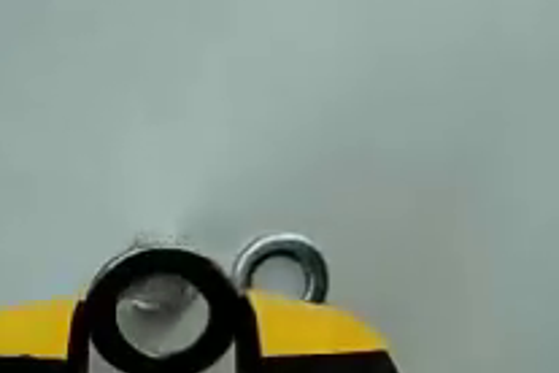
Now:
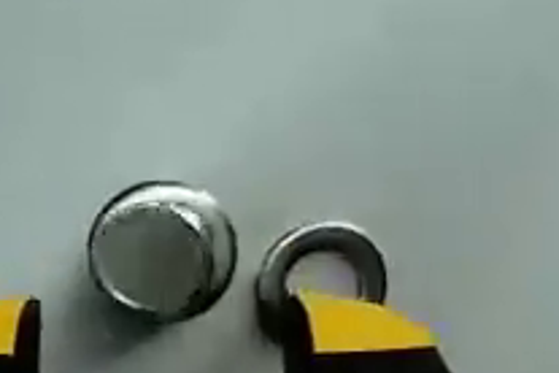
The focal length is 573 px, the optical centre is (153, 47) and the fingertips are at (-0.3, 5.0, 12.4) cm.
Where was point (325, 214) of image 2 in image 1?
[279, 230]
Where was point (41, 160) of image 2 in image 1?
[47, 215]
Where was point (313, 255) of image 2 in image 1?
[267, 262]
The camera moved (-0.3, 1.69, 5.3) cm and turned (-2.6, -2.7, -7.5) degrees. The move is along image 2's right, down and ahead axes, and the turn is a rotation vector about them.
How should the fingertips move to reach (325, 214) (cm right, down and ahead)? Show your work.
In image 1: (279, 230)
Lens distortion: too large to triangulate
Depth by eye ≈ 14.8 cm
Right of the camera ≈ 4.7 cm
Down from the camera ≈ 4.6 cm
From the fingertips = (right, down, depth) − fingertips = (4.7, 4.6, 14.8) − (-0.3, 5.0, 12.4) = (5.0, -0.4, 2.4) cm
Between the fingers? no
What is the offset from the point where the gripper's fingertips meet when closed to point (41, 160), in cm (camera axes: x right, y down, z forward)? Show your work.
In image 1: (47, 215)
Lens distortion: too large to triangulate
Depth by eye ≈ 15.7 cm
Right of the camera ≈ -3.2 cm
Down from the camera ≈ 3.2 cm
From the fingertips = (right, down, depth) − fingertips = (-3.2, 3.2, 15.7) − (-0.3, 5.0, 12.4) = (-2.9, -1.8, 3.3) cm
Between the fingers? no
